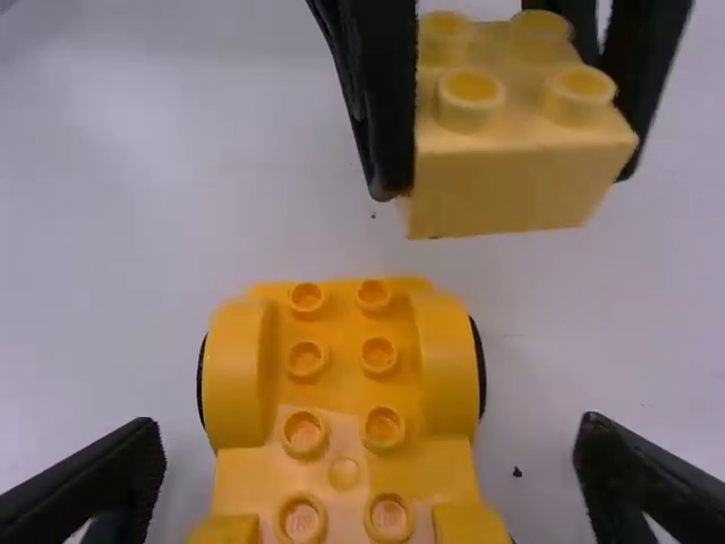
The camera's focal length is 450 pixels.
gap fingertips the yellow block at (x=509, y=159)	6.4 centimetres
Euclidean distance to the yellow chassis at (x=340, y=351) from fingertips	2.0 centimetres
